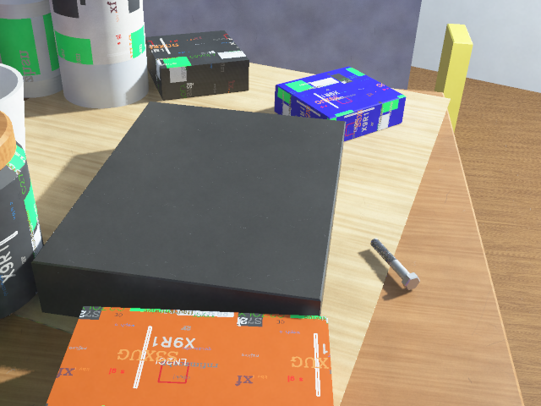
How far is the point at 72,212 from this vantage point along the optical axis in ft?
1.220

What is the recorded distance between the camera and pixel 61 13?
524mm

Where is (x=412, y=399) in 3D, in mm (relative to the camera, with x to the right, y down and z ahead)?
(69, 96, 317)

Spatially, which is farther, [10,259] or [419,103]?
[419,103]

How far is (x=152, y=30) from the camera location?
3.263 ft

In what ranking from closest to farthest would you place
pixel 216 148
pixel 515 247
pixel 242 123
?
pixel 216 148, pixel 242 123, pixel 515 247

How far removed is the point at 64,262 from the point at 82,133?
215 millimetres

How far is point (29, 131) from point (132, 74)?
0.326ft

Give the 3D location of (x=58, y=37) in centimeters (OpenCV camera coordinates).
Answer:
(-17.6, -13.8, 54.2)

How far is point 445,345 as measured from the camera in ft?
1.139

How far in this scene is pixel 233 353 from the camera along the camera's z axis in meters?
0.298

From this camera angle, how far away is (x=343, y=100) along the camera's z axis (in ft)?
1.749

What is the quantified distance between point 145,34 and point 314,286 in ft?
2.516

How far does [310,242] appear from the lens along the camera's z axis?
356mm

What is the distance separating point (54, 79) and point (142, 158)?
206 millimetres

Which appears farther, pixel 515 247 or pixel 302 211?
pixel 515 247

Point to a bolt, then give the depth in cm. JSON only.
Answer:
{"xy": [400, 270], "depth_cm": 38.5}

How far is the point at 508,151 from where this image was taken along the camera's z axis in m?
2.418
